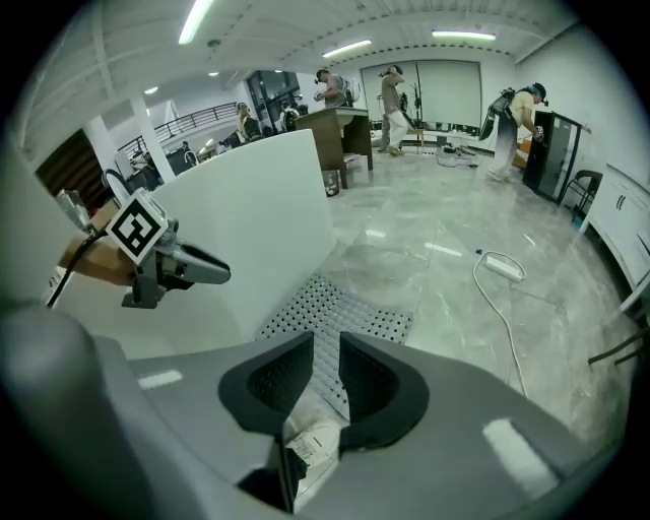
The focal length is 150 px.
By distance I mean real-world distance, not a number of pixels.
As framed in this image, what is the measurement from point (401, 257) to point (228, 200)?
709 mm

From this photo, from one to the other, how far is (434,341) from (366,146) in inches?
80.42

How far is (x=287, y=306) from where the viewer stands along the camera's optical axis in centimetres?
54.6

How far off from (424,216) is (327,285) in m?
0.776

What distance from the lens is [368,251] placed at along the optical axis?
753 millimetres

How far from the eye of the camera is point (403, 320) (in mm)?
424

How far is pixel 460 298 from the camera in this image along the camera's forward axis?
0.461 metres

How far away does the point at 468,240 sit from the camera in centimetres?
64.9

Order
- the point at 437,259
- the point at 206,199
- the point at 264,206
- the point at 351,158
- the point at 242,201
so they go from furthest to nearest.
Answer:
the point at 351,158, the point at 437,259, the point at 264,206, the point at 242,201, the point at 206,199

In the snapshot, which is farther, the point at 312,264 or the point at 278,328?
the point at 312,264

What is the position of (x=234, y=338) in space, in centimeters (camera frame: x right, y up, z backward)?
(-32.4, -29.0, -43.0)

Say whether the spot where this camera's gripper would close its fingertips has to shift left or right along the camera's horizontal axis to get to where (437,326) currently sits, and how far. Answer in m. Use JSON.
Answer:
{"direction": "right", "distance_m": 0.373}

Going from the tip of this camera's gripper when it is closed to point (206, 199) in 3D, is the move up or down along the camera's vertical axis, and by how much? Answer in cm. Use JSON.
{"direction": "up", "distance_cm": 18.1}

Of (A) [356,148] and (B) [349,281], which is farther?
(A) [356,148]

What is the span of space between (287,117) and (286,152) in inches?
132.06

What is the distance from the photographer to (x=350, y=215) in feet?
3.415

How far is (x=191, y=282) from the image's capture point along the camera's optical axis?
0.668ft

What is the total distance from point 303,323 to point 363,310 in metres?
0.223

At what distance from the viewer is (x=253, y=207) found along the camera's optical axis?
39.7cm

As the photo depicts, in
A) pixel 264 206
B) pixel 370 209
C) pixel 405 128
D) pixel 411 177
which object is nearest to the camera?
pixel 264 206

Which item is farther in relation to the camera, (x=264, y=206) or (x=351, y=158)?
(x=351, y=158)

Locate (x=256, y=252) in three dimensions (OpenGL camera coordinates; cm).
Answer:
(-22.6, 0.6, -44.6)

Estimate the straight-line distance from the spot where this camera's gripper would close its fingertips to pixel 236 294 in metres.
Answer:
0.421

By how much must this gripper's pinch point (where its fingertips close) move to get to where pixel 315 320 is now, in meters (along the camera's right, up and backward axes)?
(-0.042, -0.188, -0.416)

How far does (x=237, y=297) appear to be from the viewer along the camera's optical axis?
419mm

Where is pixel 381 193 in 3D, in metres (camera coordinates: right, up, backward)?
(0.461, 0.533, -1.240)

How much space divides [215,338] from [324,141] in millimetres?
1566
